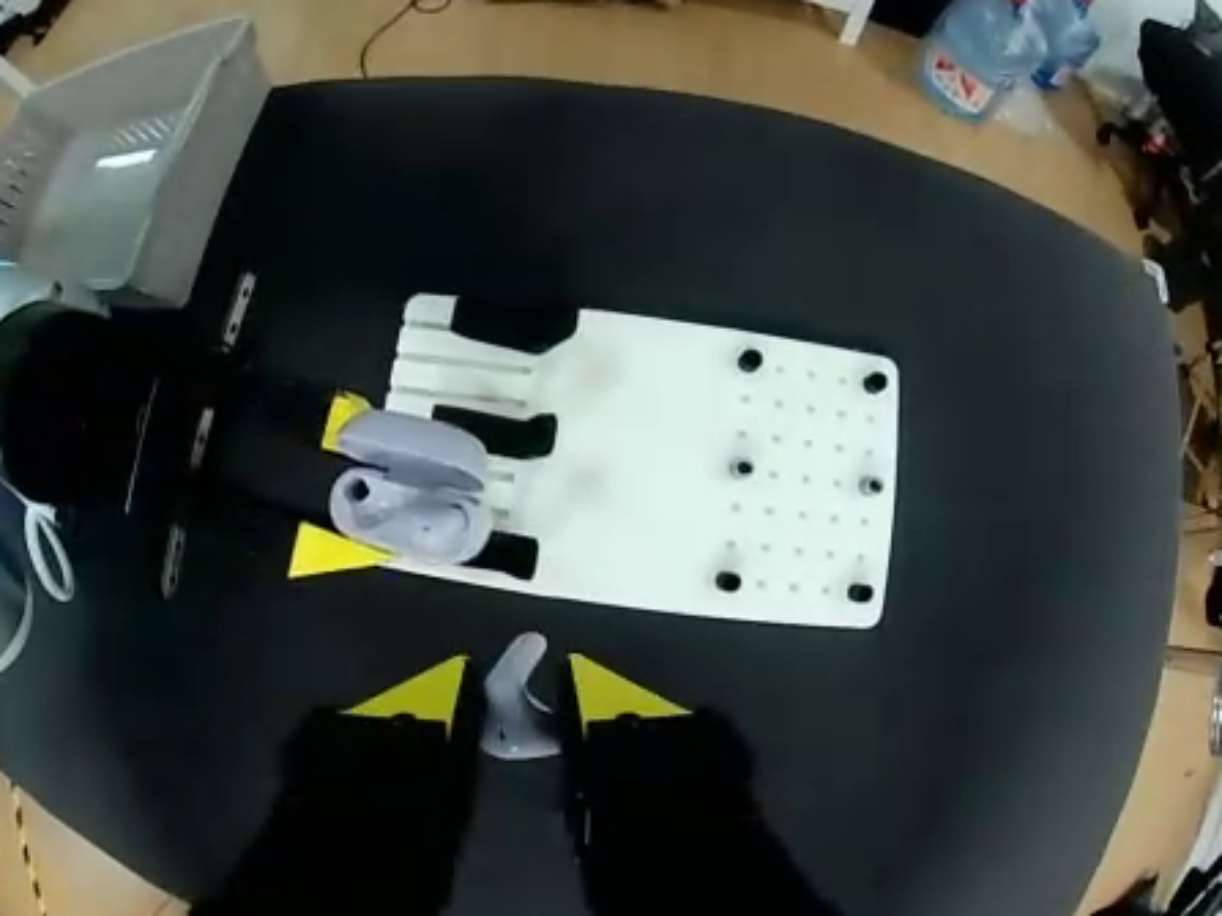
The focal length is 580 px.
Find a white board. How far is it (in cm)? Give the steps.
Position in the image: (714, 488)
Endpoints: (623, 606), (658, 321)
Span in the image = √((658 − 623)² + (606 − 321)²) = 287 px
Actual span ≈ 15.7 cm
Depth = focal length × actual span / span in the image = 580 × 15.7 / 287 = 31.7 cm
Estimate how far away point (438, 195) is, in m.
0.347
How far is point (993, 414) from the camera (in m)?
0.292
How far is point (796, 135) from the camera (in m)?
0.331
